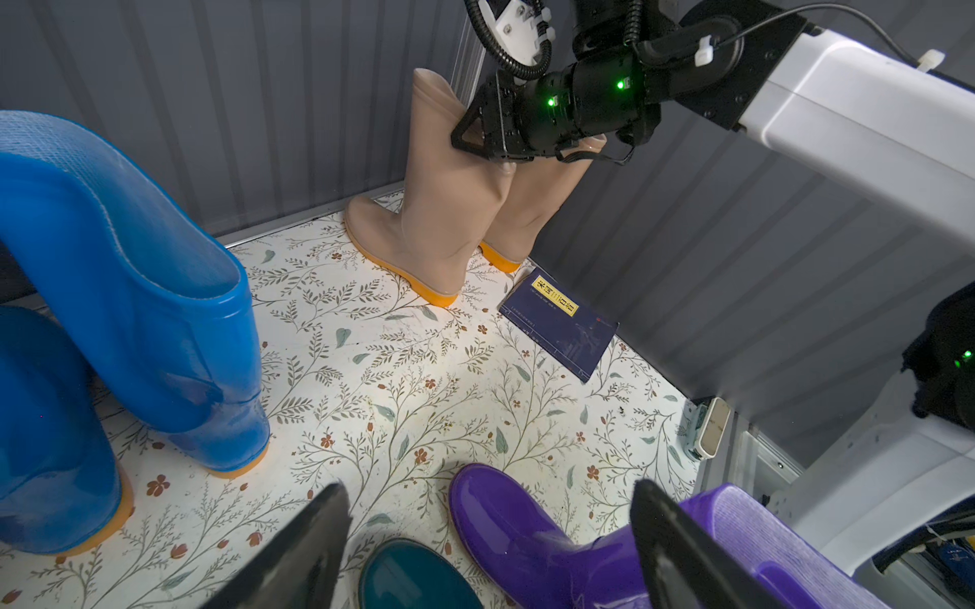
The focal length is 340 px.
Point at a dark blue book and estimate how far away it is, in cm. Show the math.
Location: (556, 322)
Edges: (518, 284), (602, 354)
Size in pixels = √((602 − 518)² + (354 − 284)²) = 109 px
Real size ≈ 18.6 cm
Depth = focal length × real size / size in pixels = 340 × 18.6 / 109 = 58.0 cm
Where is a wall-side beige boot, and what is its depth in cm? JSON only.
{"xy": [421, 242], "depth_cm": 48.1}
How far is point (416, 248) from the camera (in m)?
0.494
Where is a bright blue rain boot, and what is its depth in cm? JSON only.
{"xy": [143, 288], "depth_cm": 15.2}
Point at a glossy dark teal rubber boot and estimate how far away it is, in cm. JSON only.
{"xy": [408, 578], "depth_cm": 29.7}
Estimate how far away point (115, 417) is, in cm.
33.2
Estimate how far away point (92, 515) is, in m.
0.253
